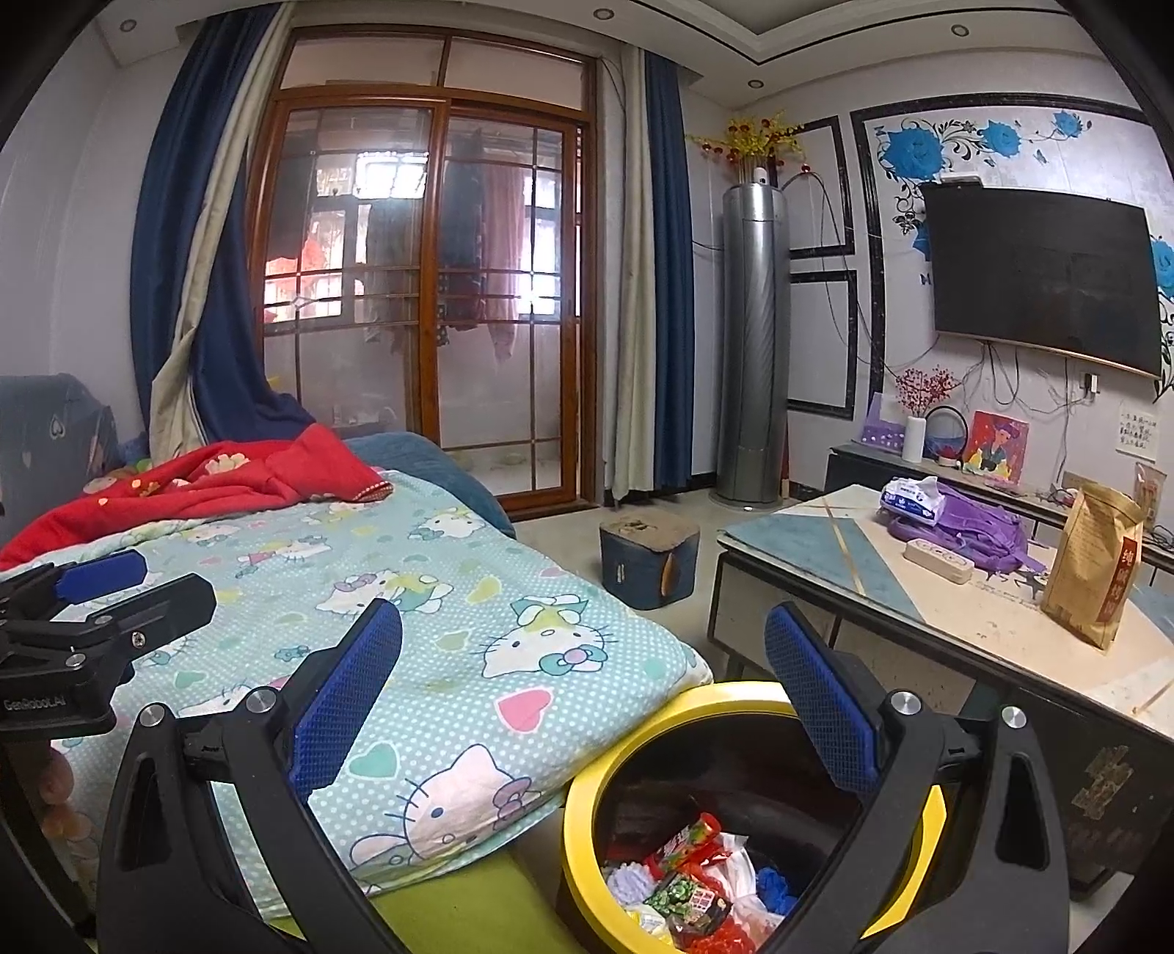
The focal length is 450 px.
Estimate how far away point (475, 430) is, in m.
2.15
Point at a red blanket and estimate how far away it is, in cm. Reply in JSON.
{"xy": [221, 478], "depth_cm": 56.1}
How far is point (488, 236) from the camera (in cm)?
192.7
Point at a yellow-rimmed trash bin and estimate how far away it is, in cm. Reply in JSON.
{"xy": [742, 800], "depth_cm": 34.8}
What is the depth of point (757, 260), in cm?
206.1
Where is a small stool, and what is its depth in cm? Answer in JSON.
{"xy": [650, 558], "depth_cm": 135.2}
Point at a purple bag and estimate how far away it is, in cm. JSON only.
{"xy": [969, 529], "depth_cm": 73.1}
